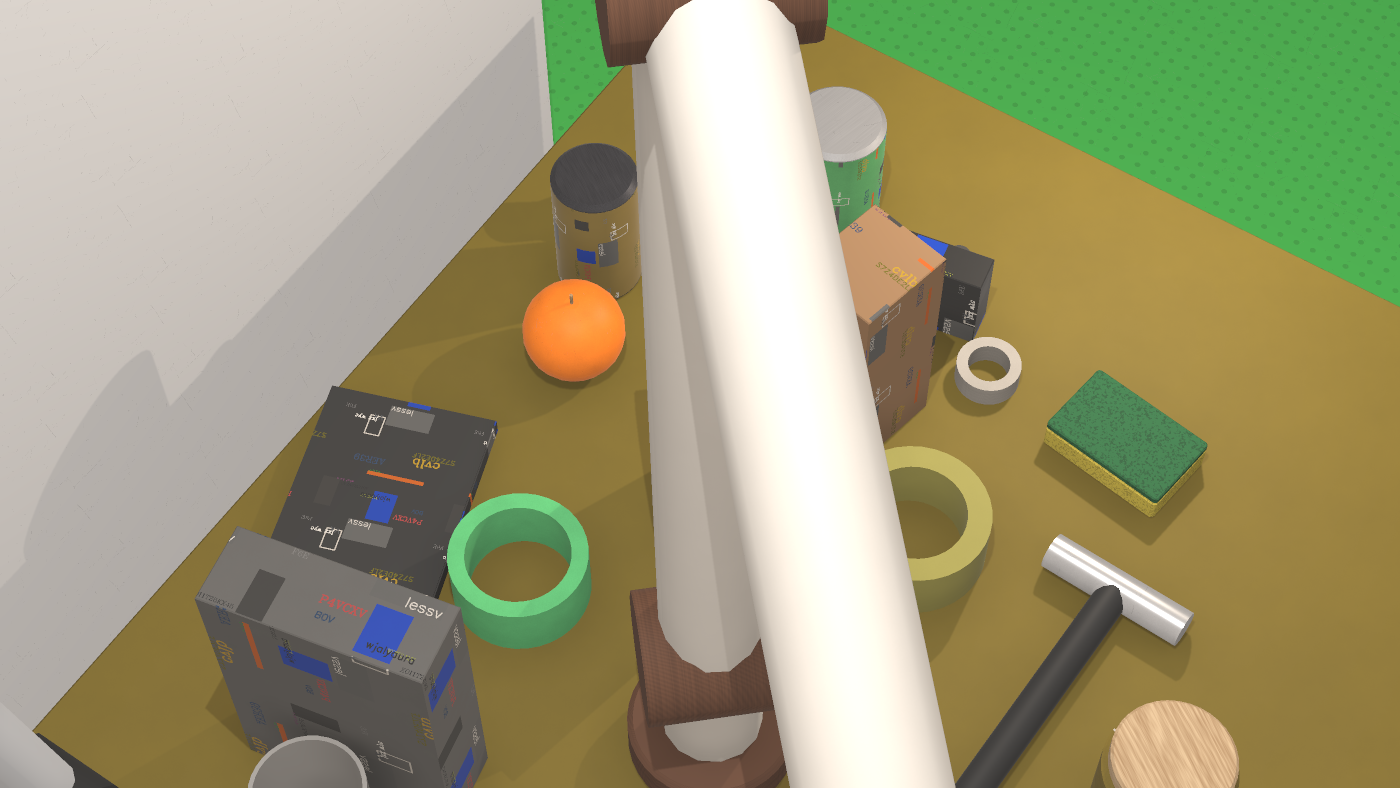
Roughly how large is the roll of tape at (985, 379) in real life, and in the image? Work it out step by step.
True size ≈ 5.3 cm
Edges: (981, 403), (994, 338)
Apparent size = √((994 - 981)² + (403 - 338)²) = 66 px
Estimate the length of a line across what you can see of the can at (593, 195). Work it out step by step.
True size ≈ 11.1 cm
Edges: (591, 143), (598, 284)
Apparent size = √((598 - 591)² + (284 - 143)²) = 141 px
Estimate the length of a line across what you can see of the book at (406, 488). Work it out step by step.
True size ≈ 13.2 cm
Edges: (305, 452), (468, 510)
Apparent size = √((468 - 305)² + (510 - 452)²) = 173 px
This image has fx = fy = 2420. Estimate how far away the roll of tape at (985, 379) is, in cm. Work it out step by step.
Distance = focal length · true size / apparent size = 2420 · 5.3 / 66 = 194.3 cm
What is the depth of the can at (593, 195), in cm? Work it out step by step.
Distance = focal length · true size / apparent size = 2420 · 11.1 / 141 = 190.5 cm
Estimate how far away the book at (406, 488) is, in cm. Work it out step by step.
Distance = focal length · true size / apparent size = 2420 · 13.2 / 173 = 184.6 cm
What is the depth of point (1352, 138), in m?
2.797
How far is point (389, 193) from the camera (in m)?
2.205
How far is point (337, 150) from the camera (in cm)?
208.3
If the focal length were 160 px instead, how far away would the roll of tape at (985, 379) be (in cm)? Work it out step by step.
Distance = focal length · true size / apparent size = 160 · 5.3 / 66 = 12.8 cm
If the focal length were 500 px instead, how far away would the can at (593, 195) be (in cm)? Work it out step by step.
Distance = focal length · true size / apparent size = 500 · 11.1 / 141 = 39.4 cm
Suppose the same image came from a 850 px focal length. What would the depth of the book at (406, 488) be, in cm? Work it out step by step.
Distance = focal length · true size / apparent size = 850 · 13.2 / 173 = 64.9 cm
